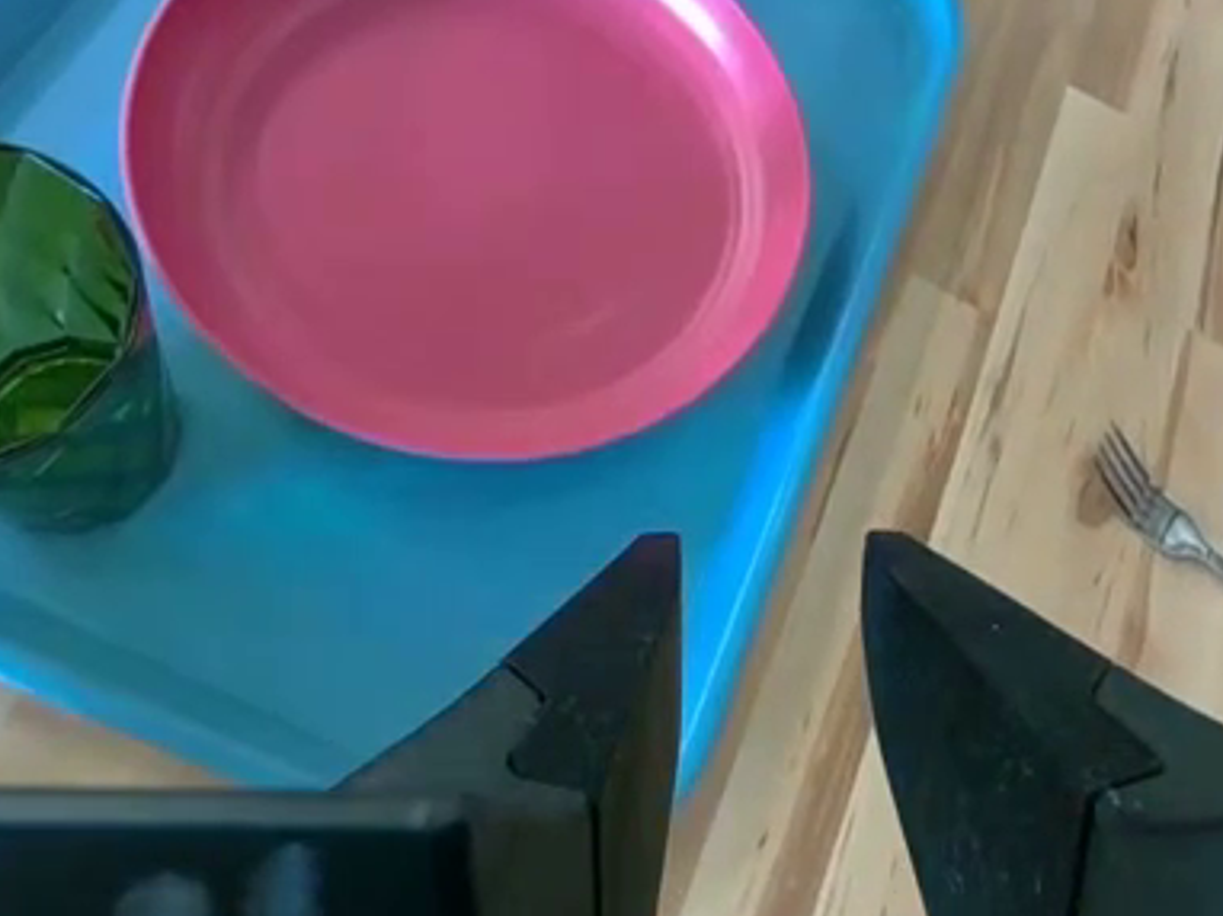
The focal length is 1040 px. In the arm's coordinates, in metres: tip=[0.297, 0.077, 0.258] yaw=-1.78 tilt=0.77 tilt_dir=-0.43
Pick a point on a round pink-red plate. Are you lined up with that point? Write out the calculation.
Round pink-red plate: at (472, 164)
Going straight down, the gripper lands at: (553, 758)
Offset right in the image ~ -0.046 m
Offset up in the image ~ 0.221 m
Image right, in the arm's axes = (cos(yaw), sin(yaw)) = (cos(-1.78), sin(-1.78)) = (-0.208, -0.978)
Image up, in the arm's axes = (-sin(yaw), cos(yaw)) = (0.978, -0.208)
Move = offset right * image right + offset up * image up = -0.046 * (-0.208, -0.978) + 0.221 * (0.978, -0.208) = (0.226, -0.001) m
Target = tip + move = (0.297, 0.077) + (0.226, -0.001) = (0.523, 0.076) m
Length of the move = sqrt(0.226**2 + (-0.001)**2) = 0.226 m
Lined up (within 0.02 m)? 0.226 >= 0.02, so no
